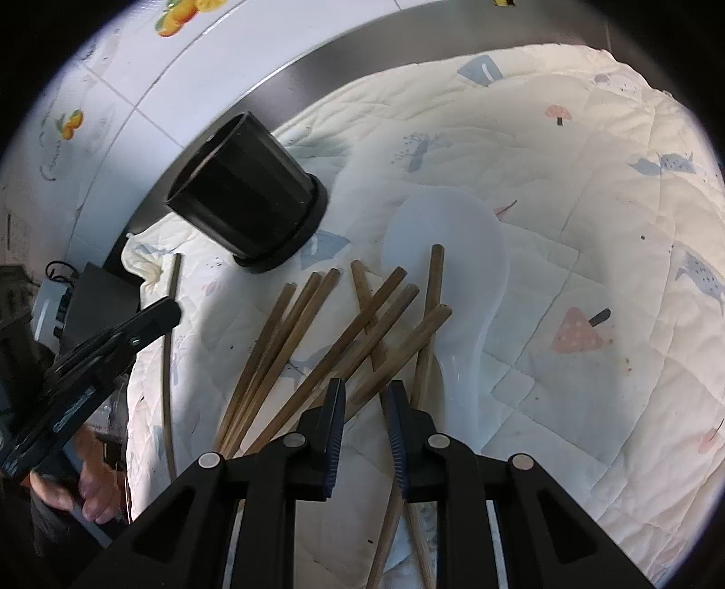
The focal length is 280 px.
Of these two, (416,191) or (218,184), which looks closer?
(218,184)

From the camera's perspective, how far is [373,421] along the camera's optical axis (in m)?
0.141

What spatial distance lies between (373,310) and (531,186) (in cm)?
13.5

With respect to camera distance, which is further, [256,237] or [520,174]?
[256,237]

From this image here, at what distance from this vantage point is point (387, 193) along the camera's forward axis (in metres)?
0.204

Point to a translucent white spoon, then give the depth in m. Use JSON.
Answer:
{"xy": [446, 272], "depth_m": 0.145}

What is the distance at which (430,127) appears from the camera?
0.211 m

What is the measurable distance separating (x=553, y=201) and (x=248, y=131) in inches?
8.31

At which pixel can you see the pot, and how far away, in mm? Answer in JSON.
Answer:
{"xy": [246, 190], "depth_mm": 174}

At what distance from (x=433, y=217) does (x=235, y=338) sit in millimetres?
186

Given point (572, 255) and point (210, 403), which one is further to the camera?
point (210, 403)

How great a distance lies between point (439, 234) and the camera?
152 millimetres

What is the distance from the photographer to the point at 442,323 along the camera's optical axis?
5.05 inches

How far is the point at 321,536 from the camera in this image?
125 mm

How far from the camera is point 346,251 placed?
0.654 feet

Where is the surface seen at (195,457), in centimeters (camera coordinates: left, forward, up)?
(15.6, 19.7, -13.4)

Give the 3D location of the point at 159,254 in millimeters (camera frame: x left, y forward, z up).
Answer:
(358, 382, 101)

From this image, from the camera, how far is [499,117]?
0.179 meters

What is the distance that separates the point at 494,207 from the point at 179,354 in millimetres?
335
